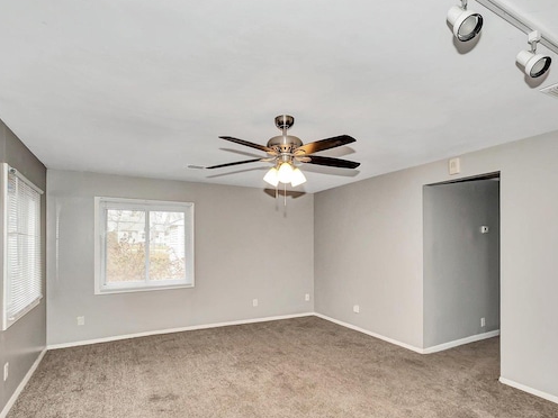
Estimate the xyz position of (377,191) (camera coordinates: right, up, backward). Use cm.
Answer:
(145, 25, -539)

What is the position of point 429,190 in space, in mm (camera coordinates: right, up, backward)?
(1926, 236, -4657)

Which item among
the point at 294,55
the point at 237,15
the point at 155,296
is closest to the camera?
the point at 237,15

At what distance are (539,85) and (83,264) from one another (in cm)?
549

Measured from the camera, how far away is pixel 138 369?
4.15 meters

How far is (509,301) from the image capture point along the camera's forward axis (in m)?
3.53

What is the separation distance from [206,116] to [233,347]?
3.17 meters

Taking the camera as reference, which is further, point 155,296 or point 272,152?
point 155,296

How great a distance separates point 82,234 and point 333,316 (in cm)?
407

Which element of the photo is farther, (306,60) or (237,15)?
(306,60)

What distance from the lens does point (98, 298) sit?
209 inches

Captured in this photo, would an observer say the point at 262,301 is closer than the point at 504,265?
No

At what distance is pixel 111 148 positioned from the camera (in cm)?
407

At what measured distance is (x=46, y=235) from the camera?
504cm

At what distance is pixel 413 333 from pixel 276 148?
3250 millimetres

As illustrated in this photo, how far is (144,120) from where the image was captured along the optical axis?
313cm

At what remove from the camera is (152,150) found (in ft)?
13.4

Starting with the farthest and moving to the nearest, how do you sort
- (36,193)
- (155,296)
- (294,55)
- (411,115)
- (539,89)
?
(155,296), (36,193), (411,115), (539,89), (294,55)

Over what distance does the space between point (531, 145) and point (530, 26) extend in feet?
6.96

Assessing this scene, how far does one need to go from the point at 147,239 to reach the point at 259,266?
6.16 ft

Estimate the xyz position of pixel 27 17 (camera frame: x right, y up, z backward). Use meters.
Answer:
(-1.11, 0.85, -1.72)

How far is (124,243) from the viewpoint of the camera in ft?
18.3

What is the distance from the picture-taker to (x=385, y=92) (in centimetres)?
247
